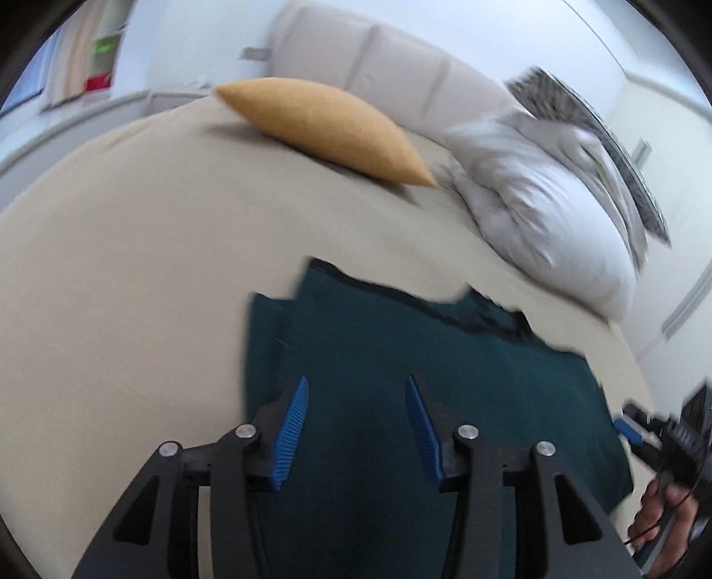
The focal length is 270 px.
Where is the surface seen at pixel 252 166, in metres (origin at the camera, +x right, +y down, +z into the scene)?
(-0.147, -0.196, 0.324)

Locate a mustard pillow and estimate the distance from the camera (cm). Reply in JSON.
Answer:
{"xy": [329, 129], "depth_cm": 37.8}

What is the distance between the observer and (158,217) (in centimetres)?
19.7

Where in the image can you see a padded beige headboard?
[369, 58]

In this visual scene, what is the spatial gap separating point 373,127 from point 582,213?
428 millimetres

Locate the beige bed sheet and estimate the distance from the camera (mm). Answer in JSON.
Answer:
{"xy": [133, 267], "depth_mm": 155}

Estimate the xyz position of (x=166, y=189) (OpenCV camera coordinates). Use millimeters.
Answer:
(-211, -129, 225)

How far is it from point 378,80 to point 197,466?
1723 millimetres

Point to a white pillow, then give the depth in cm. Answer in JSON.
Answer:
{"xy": [547, 214], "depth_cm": 37.5}

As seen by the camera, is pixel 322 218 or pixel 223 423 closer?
pixel 223 423

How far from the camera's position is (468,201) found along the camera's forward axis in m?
0.652

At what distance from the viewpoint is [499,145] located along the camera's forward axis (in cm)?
47.9

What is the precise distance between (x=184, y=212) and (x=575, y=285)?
681 millimetres

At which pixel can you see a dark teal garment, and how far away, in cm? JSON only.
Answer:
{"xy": [423, 356], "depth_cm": 21.0}

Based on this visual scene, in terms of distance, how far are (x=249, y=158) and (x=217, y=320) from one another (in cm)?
29.8

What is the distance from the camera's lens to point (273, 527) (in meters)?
0.095

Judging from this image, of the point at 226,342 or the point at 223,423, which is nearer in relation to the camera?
the point at 223,423

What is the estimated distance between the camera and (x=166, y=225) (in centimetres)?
19.5

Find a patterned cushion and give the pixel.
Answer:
[600, 133]

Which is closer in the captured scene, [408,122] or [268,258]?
[268,258]

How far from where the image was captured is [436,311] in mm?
256

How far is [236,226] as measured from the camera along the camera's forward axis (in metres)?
0.232

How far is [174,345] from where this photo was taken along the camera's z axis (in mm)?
139
